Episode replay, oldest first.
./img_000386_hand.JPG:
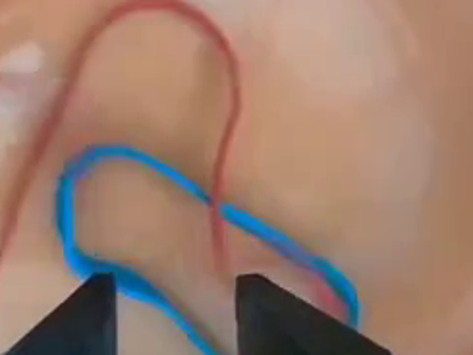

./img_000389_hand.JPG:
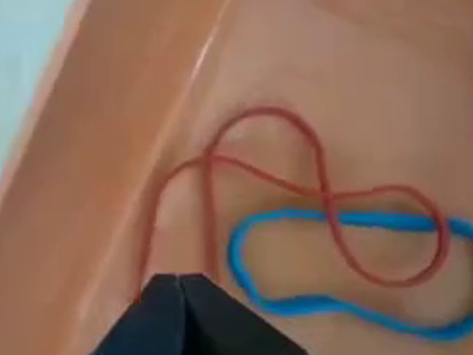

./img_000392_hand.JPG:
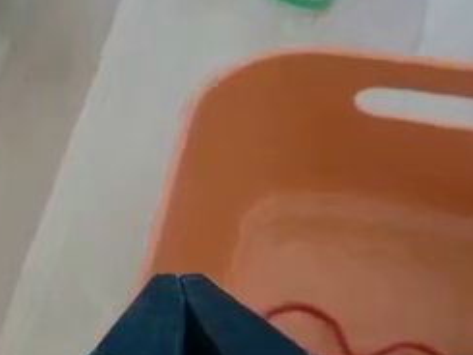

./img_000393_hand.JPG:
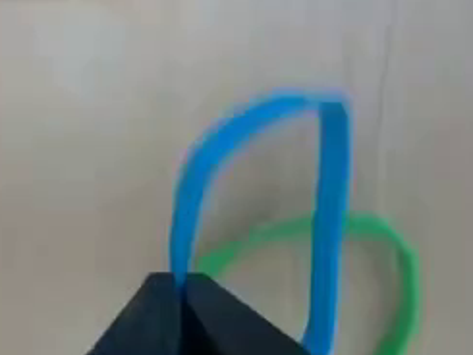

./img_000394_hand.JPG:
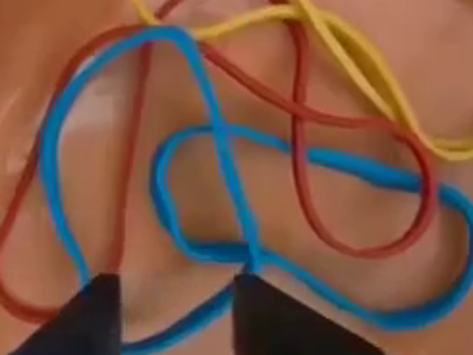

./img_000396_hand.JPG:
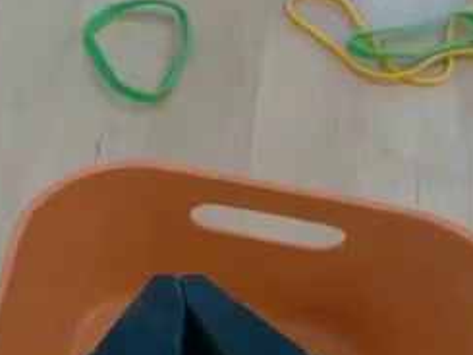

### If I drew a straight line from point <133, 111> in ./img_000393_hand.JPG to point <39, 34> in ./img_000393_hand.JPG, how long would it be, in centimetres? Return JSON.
{"answer_cm": 2.9}

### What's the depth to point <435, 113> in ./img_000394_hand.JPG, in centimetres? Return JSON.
{"answer_cm": 14.7}

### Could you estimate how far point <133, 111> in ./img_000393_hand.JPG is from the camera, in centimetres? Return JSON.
{"answer_cm": 14.5}

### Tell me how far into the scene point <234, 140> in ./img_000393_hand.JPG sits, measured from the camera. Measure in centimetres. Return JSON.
{"answer_cm": 14.6}

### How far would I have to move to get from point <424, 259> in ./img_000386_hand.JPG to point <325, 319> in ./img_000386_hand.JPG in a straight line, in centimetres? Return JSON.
{"answer_cm": 7.0}

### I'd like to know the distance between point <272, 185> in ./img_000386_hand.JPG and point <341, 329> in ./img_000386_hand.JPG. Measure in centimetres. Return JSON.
{"answer_cm": 5.7}

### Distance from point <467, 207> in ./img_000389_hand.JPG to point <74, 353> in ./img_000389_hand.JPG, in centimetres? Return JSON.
{"answer_cm": 12.2}

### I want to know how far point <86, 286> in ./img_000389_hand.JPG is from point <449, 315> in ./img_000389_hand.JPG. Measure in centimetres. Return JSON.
{"answer_cm": 10.4}

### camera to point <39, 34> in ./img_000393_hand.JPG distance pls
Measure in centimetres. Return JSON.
{"answer_cm": 14.3}

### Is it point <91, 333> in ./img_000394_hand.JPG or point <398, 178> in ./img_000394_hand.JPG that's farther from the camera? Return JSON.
{"answer": "point <398, 178> in ./img_000394_hand.JPG"}

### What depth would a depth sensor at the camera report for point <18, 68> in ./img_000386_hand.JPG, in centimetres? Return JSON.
{"answer_cm": 12.3}

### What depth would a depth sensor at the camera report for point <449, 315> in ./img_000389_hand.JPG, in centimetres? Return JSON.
{"answer_cm": 19.2}

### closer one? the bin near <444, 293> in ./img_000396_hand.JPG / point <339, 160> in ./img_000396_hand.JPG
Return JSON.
{"answer": "bin near <444, 293> in ./img_000396_hand.JPG"}

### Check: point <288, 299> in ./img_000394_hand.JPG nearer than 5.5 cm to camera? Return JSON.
{"answer": false}

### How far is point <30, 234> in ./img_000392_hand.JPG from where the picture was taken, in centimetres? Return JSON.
{"answer_cm": 25.8}

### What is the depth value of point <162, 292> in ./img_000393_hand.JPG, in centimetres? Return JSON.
{"answer_cm": 9.7}

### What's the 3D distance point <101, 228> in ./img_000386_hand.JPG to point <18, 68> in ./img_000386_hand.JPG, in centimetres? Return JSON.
{"answer_cm": 3.9}

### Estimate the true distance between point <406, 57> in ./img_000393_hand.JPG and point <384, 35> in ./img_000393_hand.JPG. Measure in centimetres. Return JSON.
{"answer_cm": 0.6}

